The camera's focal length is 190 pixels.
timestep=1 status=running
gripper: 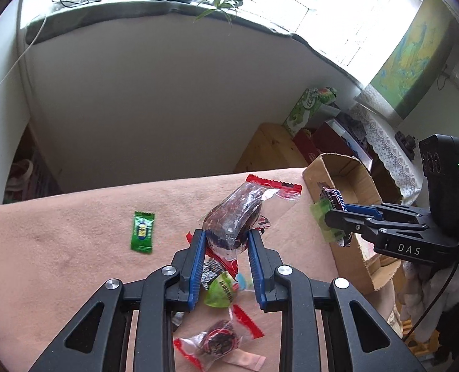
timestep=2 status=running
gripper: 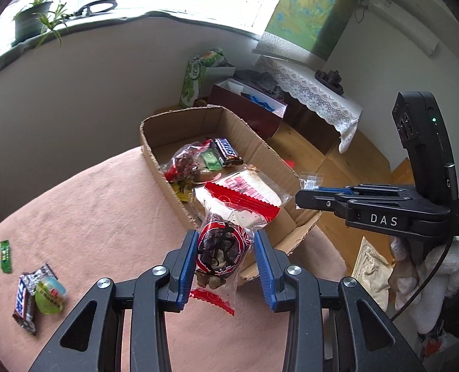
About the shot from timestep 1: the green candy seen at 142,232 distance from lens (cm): 19.2
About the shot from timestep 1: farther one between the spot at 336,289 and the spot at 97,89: spot at 97,89
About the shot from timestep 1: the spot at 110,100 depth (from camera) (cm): 46.4
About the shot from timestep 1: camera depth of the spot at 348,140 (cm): 80.1
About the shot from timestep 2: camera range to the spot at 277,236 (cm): 26.8
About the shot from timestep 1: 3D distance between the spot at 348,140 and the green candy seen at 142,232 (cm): 96.9
